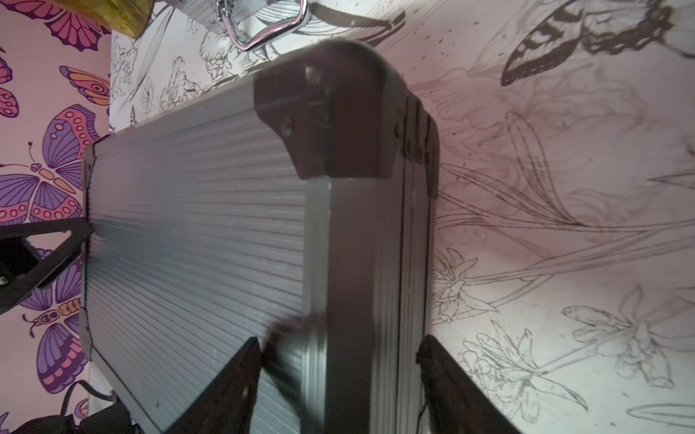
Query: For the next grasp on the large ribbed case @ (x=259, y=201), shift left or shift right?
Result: left
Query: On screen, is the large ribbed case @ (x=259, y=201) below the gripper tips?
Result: no
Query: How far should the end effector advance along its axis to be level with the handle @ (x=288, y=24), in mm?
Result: 203 mm
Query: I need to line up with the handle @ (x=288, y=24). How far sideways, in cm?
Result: left: 5.0 cm
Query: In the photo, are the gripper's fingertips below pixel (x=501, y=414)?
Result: no
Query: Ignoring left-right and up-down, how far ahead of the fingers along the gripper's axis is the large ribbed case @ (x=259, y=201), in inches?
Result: 1.0 in
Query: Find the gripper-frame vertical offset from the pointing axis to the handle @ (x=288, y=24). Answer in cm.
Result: up: 13.1 cm
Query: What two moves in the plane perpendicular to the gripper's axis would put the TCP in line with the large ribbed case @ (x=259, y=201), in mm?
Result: left: 33 mm and up: 49 mm
